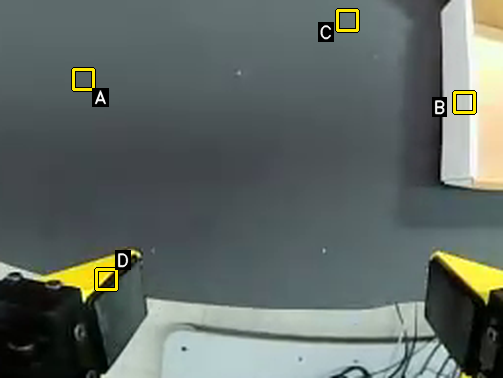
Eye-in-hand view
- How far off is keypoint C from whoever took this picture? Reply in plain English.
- Roughly 28.1 centimeters from the viewpoint.
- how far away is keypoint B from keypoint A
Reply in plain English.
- Somewhere around 27.0 centimeters.
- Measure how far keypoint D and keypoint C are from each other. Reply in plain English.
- 25.8 centimeters
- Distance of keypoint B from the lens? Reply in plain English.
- Maybe 25.4 centimeters.
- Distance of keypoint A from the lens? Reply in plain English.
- Depth: 27.1 centimeters.
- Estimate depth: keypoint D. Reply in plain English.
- Around 9.7 centimeters.
